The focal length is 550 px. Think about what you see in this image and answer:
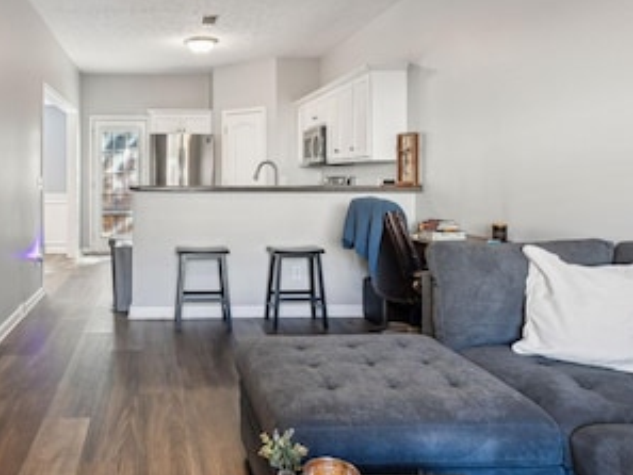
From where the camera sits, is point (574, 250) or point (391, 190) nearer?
point (574, 250)

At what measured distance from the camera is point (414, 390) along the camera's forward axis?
195 centimetres

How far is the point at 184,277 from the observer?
433 cm

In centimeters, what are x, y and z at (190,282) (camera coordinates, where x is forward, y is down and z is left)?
(451, 37, 108)

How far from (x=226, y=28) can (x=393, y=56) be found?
1.66m

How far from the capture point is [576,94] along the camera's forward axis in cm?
313

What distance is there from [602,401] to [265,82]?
565 cm

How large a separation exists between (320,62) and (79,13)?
324cm

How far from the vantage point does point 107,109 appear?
288 inches

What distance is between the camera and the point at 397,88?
4.72m

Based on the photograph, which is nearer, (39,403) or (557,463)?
(557,463)

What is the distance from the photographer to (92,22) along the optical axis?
4.73 metres

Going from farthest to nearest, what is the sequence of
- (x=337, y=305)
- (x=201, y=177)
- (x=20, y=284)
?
1. (x=201, y=177)
2. (x=337, y=305)
3. (x=20, y=284)

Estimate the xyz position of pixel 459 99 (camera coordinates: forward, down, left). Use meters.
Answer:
(4.12, -1.00, -0.94)

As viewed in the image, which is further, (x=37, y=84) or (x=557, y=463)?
(x=37, y=84)

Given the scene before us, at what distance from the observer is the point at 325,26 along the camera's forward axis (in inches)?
217

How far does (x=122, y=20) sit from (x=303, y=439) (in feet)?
14.4

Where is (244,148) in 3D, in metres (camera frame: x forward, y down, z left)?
(7.07, -1.19, 0.99)

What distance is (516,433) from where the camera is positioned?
1.86 meters

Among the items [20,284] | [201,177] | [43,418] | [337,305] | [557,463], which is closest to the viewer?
[557,463]

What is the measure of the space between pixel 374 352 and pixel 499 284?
2.18 ft

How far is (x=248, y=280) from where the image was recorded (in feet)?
15.2

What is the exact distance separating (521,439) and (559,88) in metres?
2.06
